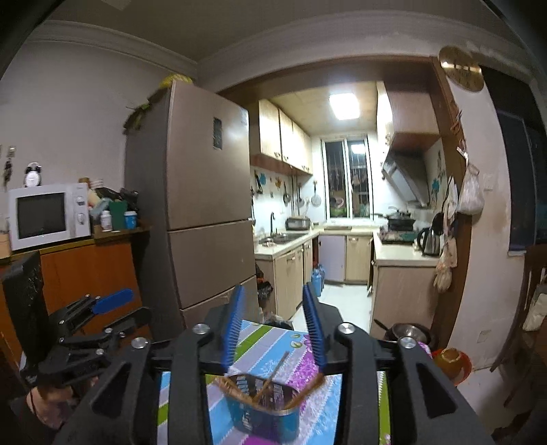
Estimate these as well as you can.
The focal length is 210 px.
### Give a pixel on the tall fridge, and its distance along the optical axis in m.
x=205, y=205, 0.93 m

